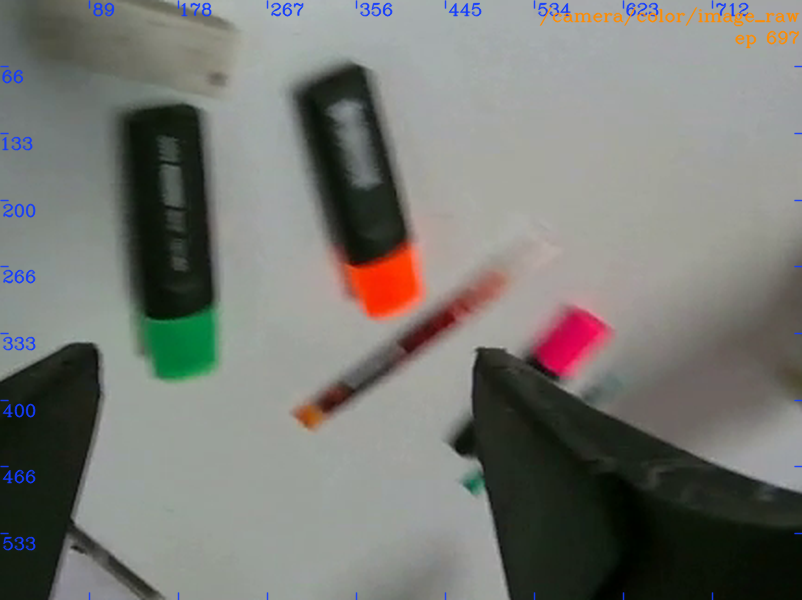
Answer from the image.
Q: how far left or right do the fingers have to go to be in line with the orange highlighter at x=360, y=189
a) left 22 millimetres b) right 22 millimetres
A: b
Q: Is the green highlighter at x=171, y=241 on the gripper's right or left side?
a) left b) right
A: a
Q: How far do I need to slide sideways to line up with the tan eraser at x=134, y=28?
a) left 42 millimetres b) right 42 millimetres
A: a
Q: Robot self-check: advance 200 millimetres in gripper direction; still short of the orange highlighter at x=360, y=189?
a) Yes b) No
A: b
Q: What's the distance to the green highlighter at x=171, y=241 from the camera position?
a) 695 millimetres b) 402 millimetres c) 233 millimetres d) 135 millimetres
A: c
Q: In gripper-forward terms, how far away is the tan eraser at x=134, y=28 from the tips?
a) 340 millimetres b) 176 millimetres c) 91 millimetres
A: c
